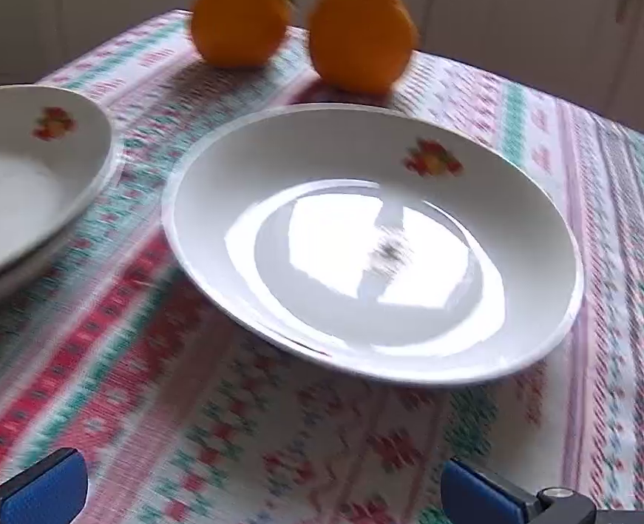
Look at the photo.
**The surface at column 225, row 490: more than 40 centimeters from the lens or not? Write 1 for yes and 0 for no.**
0

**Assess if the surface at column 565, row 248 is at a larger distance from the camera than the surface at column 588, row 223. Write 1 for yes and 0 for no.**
0

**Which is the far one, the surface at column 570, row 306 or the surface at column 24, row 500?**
The surface at column 570, row 306 is further away.

